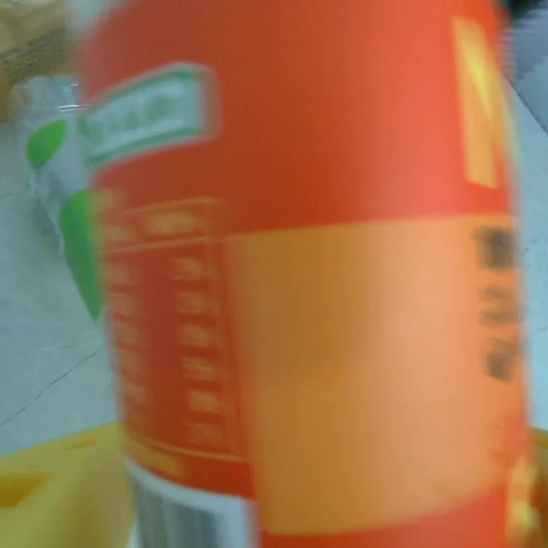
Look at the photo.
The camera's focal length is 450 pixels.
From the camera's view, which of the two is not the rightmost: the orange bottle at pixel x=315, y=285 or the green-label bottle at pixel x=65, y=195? the green-label bottle
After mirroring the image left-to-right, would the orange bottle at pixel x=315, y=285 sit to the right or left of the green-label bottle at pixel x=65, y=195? left
